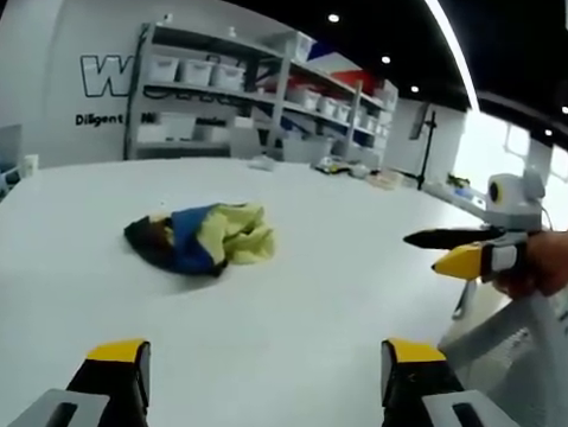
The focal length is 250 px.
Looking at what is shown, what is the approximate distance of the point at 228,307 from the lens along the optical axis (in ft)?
0.93

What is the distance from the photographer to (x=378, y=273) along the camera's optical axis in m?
0.44

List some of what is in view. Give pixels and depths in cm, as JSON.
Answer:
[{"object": "garment", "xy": [199, 237], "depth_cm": 32.0}, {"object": "white table", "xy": [235, 350], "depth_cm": 22.4}]

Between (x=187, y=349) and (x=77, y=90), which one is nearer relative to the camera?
(x=187, y=349)

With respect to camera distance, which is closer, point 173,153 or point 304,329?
point 304,329

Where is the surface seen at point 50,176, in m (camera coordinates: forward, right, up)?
(0.596, -0.817, 0.154)

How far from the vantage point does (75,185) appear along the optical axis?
1.833 feet

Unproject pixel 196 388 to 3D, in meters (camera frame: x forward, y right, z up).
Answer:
(0.170, -0.074, -0.151)

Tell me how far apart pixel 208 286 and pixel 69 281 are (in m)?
0.20

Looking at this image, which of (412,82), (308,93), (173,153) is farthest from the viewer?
(412,82)

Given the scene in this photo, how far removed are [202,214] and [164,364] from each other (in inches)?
8.54

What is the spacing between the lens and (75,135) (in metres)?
1.77

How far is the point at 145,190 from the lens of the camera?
61.5 centimetres

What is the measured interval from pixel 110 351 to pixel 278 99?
2.83m

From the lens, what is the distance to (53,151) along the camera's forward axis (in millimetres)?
1620

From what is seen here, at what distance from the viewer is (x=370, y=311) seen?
1.073 feet

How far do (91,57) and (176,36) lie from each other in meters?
0.89

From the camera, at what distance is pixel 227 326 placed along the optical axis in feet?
0.83
